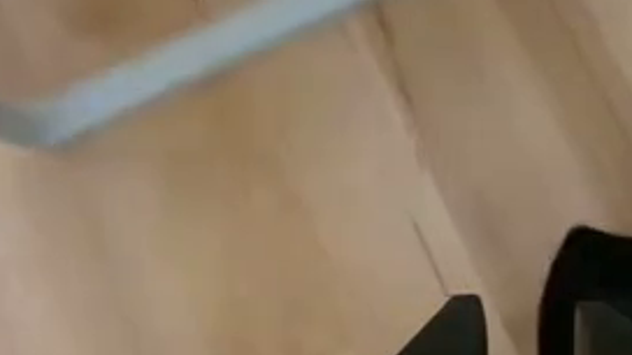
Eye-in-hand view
Operator: Give an estimate of the distance between the surface at (498, 331) and the surface at (616, 219). (in centimetres) Just the number.
Robot: 5
Operator: What's the camera's distance to the surface at (147, 82)? (in centimetres) Just the number.
Robot: 27
Operator: Estimate the camera's range to the surface at (511, 54). (in centimetres) Just the number.
Robot: 25
Operator: The surface at (498, 331) — depth? (in centimetres) Just the number.
Robot: 23
